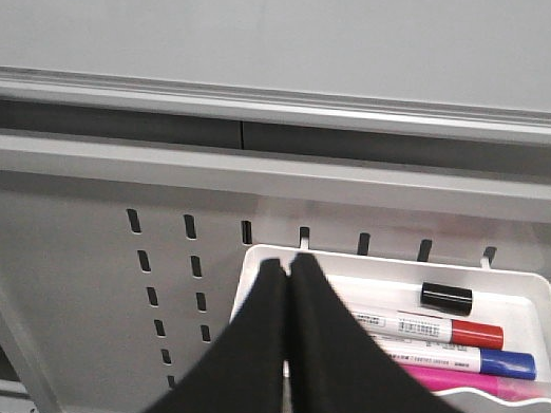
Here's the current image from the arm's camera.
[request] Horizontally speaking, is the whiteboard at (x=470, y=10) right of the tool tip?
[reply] Yes.
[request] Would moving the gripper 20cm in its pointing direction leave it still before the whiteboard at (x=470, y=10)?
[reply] No.
